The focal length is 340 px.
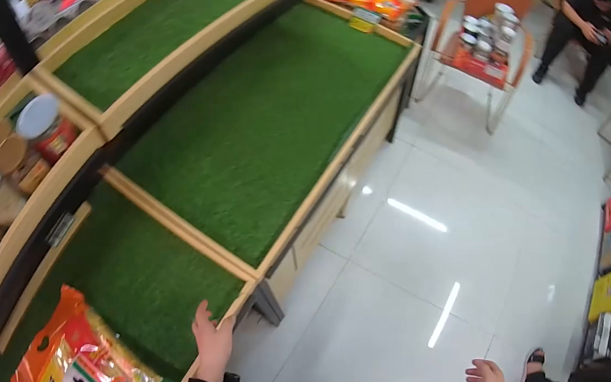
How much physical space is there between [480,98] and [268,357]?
83.89 inches

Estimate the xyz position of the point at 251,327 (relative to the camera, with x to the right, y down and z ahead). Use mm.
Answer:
(-237, 581, 1354)

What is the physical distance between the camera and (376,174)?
1.89 metres

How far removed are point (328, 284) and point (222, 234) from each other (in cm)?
68.0

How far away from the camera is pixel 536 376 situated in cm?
110.1

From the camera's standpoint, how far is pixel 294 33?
1.26m

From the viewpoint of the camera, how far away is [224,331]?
48.6 cm

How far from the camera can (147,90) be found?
61.2 cm

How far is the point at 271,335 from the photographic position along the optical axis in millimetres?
1329

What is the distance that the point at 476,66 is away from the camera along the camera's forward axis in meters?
1.55

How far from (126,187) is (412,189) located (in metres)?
1.58

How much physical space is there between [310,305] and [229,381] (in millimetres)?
941

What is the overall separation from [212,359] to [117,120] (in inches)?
18.51

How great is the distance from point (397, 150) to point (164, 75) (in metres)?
1.50

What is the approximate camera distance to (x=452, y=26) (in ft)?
5.44

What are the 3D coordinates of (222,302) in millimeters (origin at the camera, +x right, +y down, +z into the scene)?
(-216, 284, 815)

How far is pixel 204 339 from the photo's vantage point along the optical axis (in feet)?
1.57

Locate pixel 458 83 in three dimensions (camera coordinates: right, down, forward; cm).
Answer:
(109.5, -79.3, 217.7)
